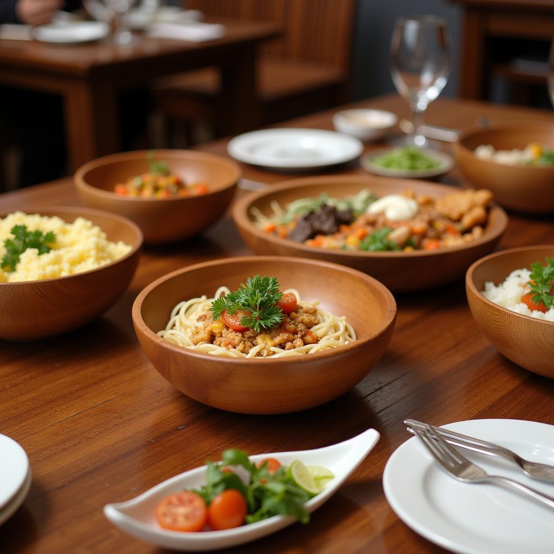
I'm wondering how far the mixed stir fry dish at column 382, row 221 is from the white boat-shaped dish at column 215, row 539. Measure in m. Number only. 0.54
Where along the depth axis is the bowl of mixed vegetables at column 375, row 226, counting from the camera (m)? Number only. 1.27
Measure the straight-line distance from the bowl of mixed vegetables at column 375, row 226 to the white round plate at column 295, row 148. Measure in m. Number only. 0.45
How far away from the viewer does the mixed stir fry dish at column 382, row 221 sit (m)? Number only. 1.27
